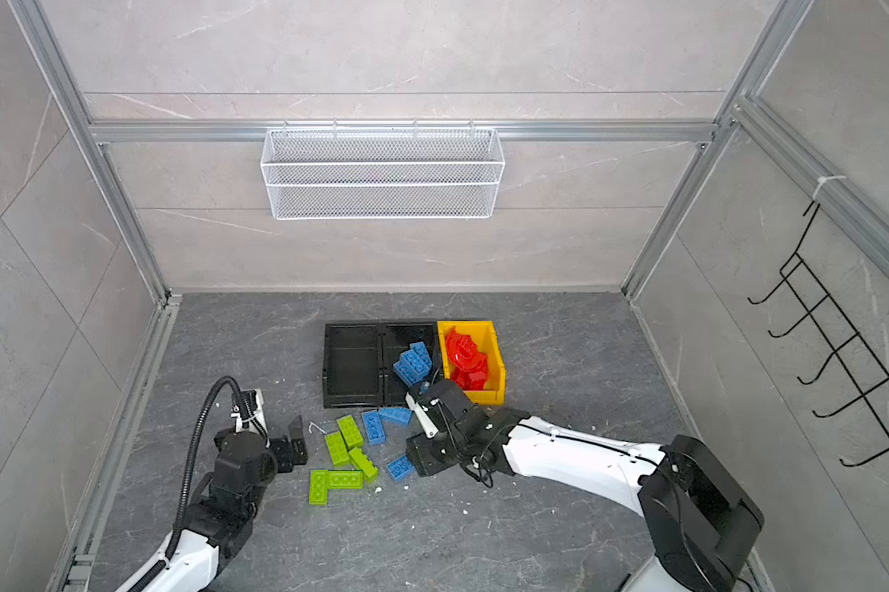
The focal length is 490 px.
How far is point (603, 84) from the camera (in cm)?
89.5
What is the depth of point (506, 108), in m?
0.920
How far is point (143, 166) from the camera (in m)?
1.008
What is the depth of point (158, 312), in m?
1.261
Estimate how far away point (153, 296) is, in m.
1.242
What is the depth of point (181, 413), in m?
1.018
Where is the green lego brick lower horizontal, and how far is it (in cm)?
(335, 480), 91.4 cm
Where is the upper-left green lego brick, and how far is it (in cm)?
(340, 455), 93.5 cm
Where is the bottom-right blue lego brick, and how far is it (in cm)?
(419, 349), 108.5 cm
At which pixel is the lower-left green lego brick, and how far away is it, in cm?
(318, 480), 92.0 cm
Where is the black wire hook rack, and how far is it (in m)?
(811, 301), 0.767 m
